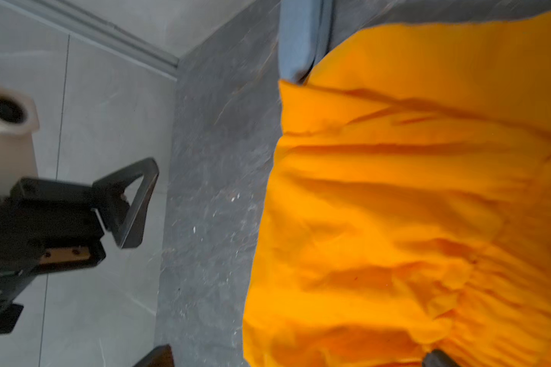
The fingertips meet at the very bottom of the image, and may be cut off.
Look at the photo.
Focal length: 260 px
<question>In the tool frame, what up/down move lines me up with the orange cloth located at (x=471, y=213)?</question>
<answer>2.2 cm up</answer>
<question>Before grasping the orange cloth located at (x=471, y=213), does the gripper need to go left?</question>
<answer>Nope</answer>
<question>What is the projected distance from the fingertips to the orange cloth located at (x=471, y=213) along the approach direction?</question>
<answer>6.7 cm</answer>
